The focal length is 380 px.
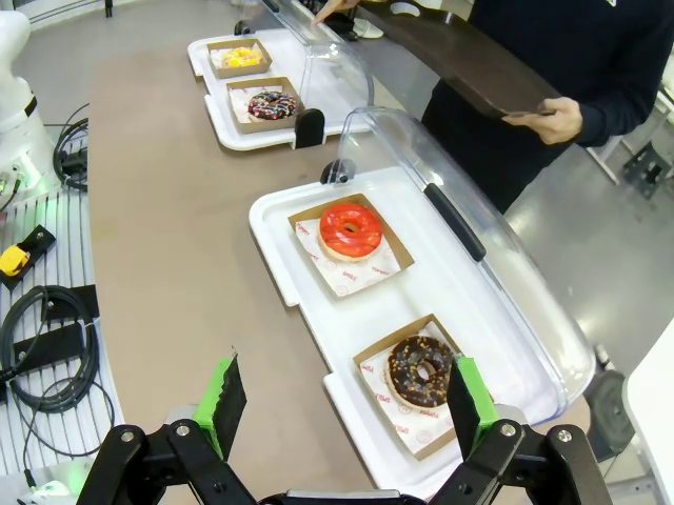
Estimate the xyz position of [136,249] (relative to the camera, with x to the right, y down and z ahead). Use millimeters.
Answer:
(-288, -15, 496)

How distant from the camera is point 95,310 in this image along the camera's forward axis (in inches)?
22.32

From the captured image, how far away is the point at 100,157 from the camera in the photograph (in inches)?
22.80

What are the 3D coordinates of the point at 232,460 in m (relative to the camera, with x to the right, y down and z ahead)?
(-0.117, 0.224, 0.375)

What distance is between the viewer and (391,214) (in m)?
0.598

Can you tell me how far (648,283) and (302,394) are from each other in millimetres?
2656

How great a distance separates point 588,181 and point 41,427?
3.237 metres

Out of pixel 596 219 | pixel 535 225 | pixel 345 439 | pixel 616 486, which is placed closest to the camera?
pixel 345 439

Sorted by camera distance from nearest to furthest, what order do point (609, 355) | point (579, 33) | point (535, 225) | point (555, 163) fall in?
1. point (579, 33)
2. point (609, 355)
3. point (535, 225)
4. point (555, 163)

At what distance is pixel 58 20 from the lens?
8.216 feet

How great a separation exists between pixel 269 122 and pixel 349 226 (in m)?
0.262

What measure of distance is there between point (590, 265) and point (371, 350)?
210.7cm

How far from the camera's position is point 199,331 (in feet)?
1.480

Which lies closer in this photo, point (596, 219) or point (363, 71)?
point (363, 71)

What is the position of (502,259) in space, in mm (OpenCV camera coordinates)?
(159, -1, 342)

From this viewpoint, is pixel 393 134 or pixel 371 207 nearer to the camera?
pixel 393 134

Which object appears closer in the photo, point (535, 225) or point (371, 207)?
point (371, 207)

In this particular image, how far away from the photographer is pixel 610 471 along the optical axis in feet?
3.684

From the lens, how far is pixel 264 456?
15.12 inches

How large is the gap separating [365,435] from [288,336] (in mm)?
156

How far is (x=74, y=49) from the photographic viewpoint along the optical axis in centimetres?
218.2

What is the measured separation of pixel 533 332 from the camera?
0.317 m

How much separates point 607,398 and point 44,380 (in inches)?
61.13
